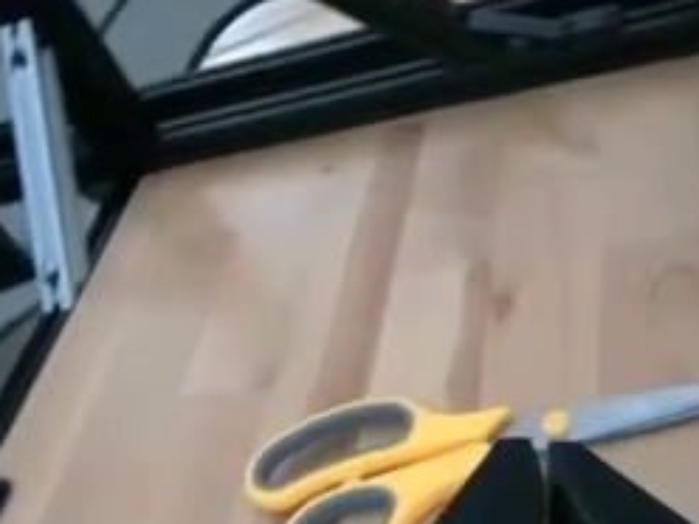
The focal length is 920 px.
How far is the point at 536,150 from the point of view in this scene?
424 millimetres

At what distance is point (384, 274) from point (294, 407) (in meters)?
0.075

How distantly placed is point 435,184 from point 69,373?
19.7cm

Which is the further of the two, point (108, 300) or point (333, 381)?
point (108, 300)

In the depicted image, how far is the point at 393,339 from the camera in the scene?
372mm

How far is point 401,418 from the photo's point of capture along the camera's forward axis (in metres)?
0.330

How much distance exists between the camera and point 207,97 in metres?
0.562

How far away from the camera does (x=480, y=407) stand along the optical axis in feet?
1.076

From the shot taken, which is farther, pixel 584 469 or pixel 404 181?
pixel 404 181

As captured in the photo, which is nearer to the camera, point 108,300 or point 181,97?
point 108,300

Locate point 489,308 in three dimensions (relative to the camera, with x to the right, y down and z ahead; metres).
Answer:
(0.058, 0.019, 0.364)

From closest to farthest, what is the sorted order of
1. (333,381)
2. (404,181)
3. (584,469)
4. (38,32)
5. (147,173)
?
1. (584,469)
2. (333,381)
3. (404,181)
4. (38,32)
5. (147,173)

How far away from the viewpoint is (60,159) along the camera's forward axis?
506 mm

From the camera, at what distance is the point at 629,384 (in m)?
0.308

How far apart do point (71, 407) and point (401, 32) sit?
0.240m

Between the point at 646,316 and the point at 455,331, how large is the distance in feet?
0.252

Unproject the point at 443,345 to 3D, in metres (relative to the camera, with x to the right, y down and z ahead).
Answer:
(0.039, 0.033, 0.359)

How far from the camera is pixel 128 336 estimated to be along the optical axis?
449 millimetres

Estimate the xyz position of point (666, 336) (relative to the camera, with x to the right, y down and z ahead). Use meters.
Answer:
(0.115, 0.027, 0.317)

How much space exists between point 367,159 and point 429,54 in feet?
0.203

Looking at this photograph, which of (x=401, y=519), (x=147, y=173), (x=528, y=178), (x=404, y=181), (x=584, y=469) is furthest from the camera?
(x=147, y=173)

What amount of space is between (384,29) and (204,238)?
14.1cm

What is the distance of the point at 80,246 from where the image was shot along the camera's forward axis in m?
0.505
